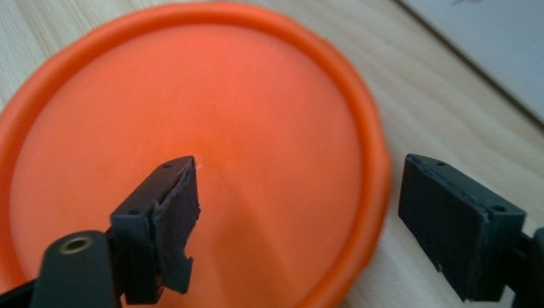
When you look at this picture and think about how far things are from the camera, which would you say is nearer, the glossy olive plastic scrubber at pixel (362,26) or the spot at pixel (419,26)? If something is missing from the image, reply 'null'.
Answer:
null
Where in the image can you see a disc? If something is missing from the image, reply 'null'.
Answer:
(189,91)
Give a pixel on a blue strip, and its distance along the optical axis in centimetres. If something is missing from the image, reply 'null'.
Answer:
null
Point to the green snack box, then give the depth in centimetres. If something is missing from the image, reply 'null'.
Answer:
null
